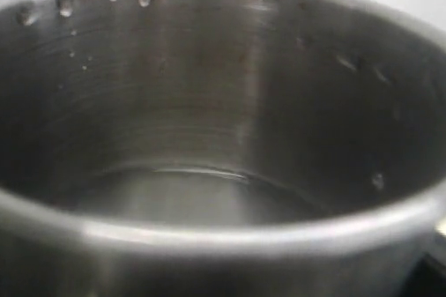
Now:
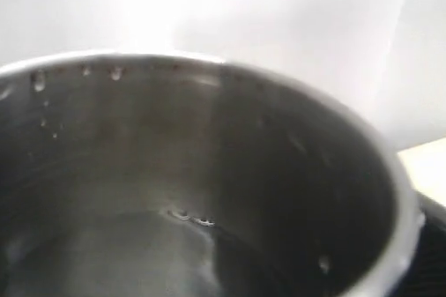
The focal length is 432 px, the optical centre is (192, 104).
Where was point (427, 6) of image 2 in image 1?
out of view
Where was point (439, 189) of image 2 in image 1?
out of view
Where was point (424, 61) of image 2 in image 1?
out of view
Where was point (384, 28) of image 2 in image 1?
out of view
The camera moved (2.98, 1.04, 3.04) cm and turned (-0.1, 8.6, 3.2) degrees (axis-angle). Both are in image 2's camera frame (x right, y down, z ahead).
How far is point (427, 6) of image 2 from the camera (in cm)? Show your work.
Same point in image 1: out of view, so can't triangulate
Depth by eye ≈ 30.2 cm
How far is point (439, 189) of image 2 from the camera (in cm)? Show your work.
Same point in image 1: out of view, so can't triangulate
Depth by eye ≈ 29.0 cm
